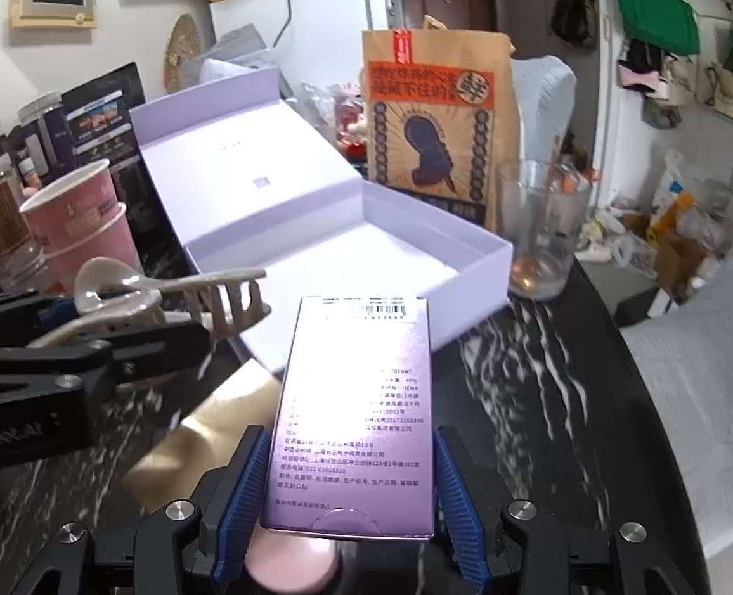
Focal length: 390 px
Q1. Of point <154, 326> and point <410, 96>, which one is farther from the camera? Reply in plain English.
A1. That would be point <410, 96>.

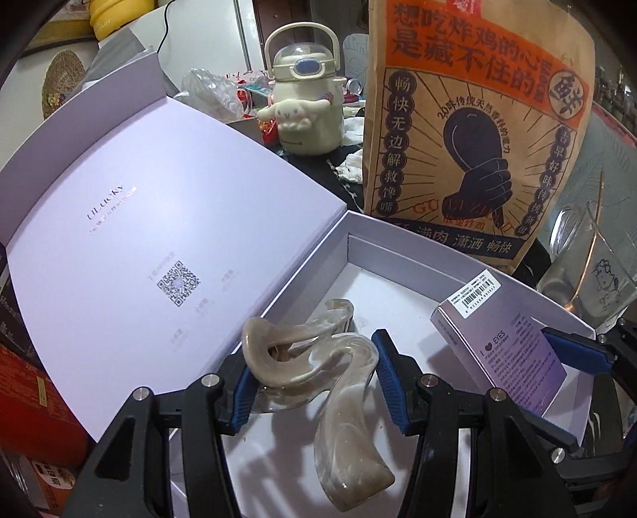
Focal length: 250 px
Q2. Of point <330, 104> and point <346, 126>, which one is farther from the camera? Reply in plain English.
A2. That would be point <346, 126>.

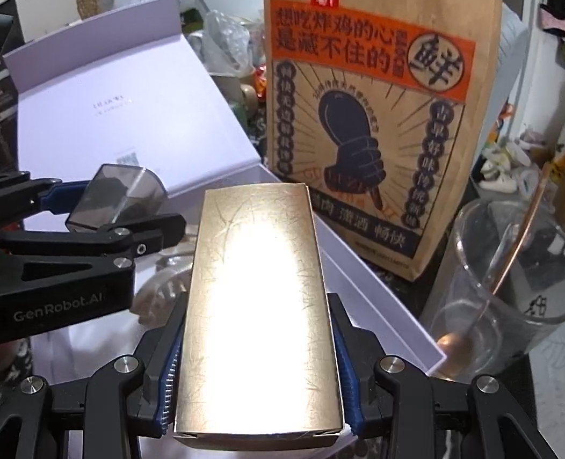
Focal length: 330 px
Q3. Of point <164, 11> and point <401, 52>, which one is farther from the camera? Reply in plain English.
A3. That would be point <164, 11>.

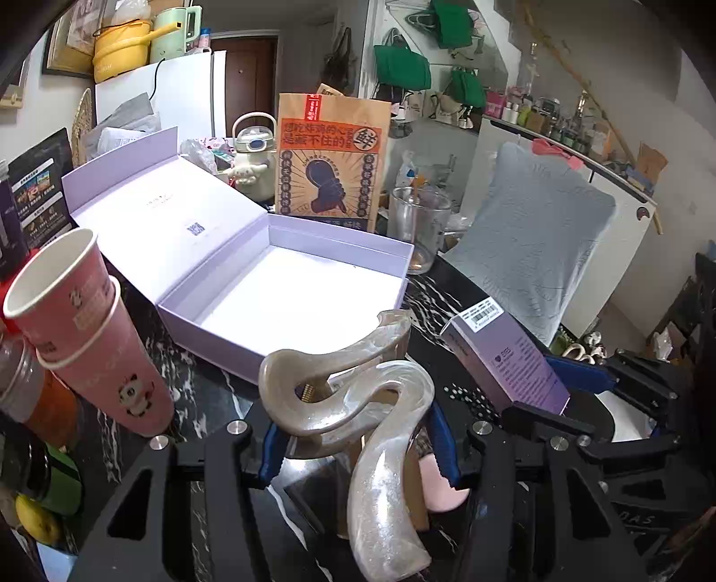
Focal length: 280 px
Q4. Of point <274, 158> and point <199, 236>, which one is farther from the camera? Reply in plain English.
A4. That would be point <274, 158>.

